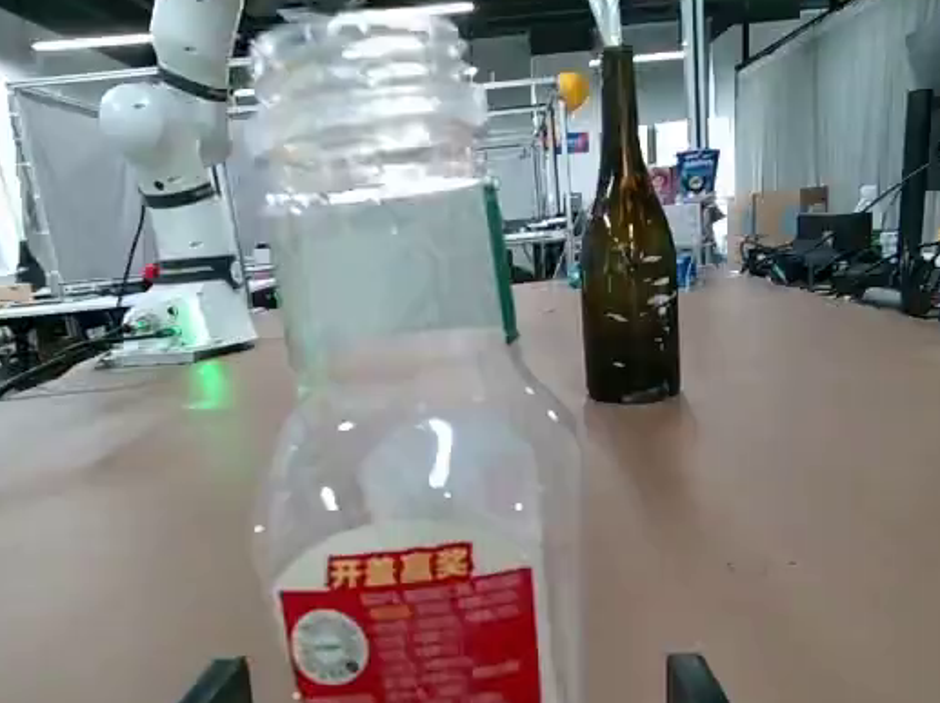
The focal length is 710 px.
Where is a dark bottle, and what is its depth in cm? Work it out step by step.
Location: (630, 249)
Edges: (622, 47), (633, 401)
Apparent size = sqrt((633 - 622)^2 + (401 - 47)^2) = 354 px
Real size ≈ 29.2 cm
Depth = focal length * real size / apparent size = 710 * 29.2 / 354 = 58.6 cm
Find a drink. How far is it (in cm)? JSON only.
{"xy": [419, 545], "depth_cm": 10.7}
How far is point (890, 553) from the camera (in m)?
0.330
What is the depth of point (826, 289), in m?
1.229
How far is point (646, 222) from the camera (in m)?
0.594
